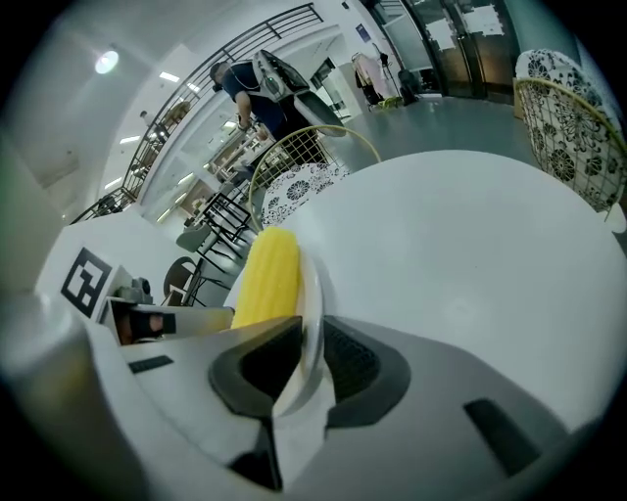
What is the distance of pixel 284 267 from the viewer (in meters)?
0.131

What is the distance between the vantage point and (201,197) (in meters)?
2.101

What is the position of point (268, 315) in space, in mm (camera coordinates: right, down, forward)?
(-36, 57, 115)

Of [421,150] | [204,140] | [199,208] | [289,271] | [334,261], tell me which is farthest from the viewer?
[204,140]

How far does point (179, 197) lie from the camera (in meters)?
3.641

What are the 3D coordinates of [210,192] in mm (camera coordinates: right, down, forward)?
(-1842, -1003, 2274)

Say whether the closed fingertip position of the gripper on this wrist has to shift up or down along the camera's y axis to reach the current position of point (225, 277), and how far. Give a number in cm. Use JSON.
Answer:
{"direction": "down", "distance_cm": 38.8}

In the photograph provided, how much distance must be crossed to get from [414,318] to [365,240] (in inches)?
3.28

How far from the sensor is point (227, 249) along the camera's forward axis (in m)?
2.443

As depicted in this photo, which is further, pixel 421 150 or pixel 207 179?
pixel 207 179

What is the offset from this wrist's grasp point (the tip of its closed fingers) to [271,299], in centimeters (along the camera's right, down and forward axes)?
(-2.8, -0.8, 1.4)

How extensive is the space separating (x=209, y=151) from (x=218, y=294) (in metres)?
3.960

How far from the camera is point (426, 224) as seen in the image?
0.114 meters

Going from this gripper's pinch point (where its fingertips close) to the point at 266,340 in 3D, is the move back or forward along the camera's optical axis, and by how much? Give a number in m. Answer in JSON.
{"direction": "back", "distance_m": 0.041}

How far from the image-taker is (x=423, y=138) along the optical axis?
1.334 metres

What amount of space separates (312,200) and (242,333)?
214 mm

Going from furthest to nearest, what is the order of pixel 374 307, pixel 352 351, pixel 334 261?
1. pixel 334 261
2. pixel 374 307
3. pixel 352 351

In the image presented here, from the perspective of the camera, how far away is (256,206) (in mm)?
2944

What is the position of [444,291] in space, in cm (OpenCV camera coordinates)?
(9.3, 3.1, 8.2)

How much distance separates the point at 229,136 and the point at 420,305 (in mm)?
5016

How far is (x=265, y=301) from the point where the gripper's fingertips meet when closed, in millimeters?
36

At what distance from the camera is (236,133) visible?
3230 mm

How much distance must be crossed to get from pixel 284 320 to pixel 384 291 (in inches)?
3.11

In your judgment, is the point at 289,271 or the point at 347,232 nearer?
the point at 289,271

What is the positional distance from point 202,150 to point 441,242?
5144 millimetres

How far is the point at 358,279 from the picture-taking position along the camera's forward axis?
0.127 m

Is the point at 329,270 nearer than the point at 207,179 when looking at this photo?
Yes
